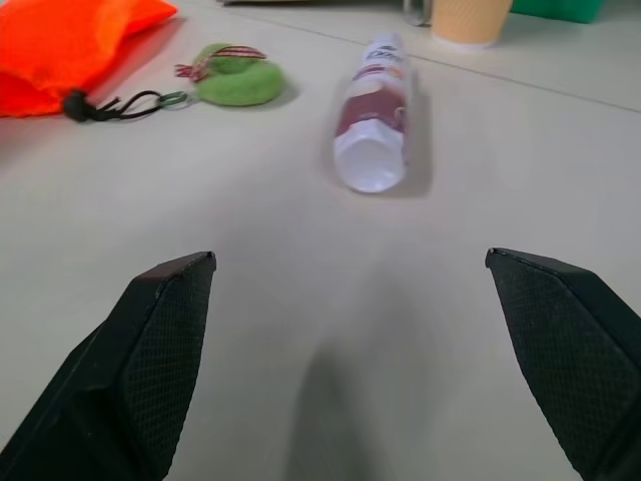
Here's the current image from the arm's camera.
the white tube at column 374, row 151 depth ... 181 millimetres.
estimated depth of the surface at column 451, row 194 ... 188 millimetres.
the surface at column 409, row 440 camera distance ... 111 millimetres.
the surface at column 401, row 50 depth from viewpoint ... 248 millimetres.
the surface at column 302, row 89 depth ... 269 millimetres.
